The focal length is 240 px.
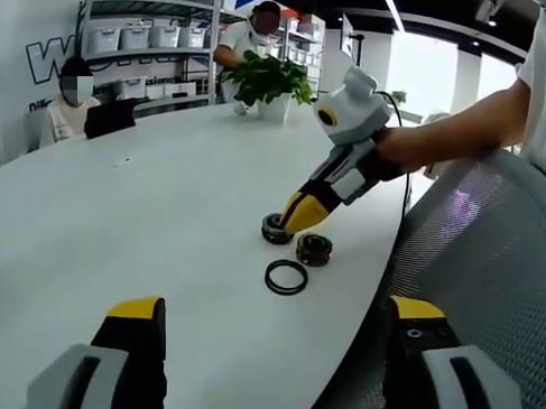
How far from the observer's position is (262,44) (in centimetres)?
129.3

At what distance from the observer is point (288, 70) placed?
0.86 meters

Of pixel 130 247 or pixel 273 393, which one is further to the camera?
pixel 130 247

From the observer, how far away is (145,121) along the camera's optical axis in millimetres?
919

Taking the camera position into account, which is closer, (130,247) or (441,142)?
(441,142)

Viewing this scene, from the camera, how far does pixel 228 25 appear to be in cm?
263.9

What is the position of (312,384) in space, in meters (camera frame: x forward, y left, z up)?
(0.145, -0.029, -0.143)

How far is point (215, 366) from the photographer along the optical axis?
0.15 metres

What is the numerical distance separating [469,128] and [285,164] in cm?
38.8

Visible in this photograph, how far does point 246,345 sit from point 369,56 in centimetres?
618.4

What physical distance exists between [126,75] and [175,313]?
9.322 ft

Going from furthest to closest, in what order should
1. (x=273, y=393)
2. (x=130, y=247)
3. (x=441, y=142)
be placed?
1. (x=130, y=247)
2. (x=441, y=142)
3. (x=273, y=393)

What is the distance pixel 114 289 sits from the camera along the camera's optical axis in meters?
0.20

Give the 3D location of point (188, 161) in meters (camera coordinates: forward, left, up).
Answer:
(0.511, 0.192, 0.095)

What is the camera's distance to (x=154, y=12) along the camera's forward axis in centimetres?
175.7

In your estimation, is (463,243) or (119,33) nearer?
(463,243)

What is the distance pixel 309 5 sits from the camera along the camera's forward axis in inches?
142.91

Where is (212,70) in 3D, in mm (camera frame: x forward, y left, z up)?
(2278, 692, 1486)

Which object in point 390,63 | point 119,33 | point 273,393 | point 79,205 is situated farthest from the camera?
point 390,63

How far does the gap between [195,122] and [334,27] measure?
5842 mm

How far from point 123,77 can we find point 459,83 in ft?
20.64

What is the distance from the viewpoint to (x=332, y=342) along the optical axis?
18.0 cm

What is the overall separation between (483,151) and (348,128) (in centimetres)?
21.9
